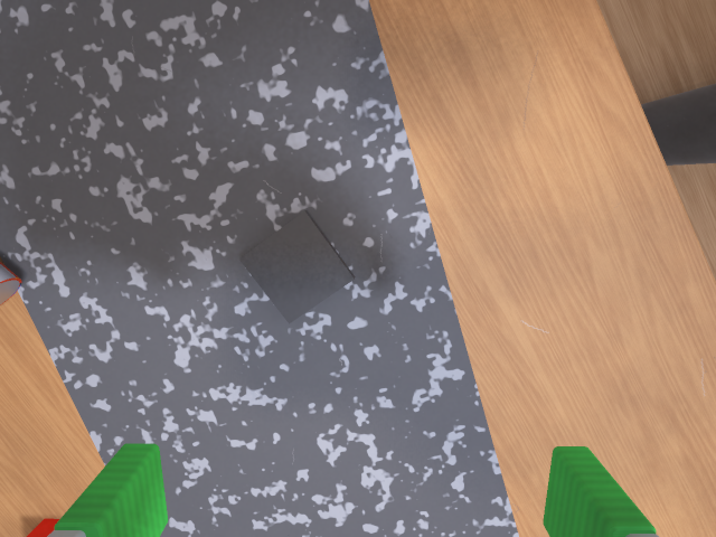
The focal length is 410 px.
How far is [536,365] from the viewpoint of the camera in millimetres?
253

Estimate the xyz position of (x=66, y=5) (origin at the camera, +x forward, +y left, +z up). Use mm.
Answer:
(219, 156, 141)

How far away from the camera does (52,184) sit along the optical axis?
9.45 inches

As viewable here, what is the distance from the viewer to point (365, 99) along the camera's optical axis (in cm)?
22.3

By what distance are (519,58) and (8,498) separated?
17.25 inches

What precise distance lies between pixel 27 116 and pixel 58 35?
0.049 metres

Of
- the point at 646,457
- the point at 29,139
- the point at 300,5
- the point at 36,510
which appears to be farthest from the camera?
the point at 36,510

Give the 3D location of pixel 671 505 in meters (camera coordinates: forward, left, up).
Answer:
(0.270, -0.208, -0.156)

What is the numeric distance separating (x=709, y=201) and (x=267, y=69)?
746mm

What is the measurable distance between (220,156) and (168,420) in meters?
0.175

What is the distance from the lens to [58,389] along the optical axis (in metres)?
0.269

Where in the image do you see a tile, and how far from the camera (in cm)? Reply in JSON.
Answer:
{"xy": [298, 267], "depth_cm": 23.9}

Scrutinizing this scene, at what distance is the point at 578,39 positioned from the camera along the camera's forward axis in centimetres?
21.4

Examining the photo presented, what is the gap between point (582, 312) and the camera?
245 mm

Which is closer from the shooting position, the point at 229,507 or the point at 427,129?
the point at 427,129

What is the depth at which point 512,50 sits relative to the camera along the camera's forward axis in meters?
0.216

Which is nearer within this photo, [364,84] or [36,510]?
[364,84]

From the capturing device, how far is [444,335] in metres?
0.251
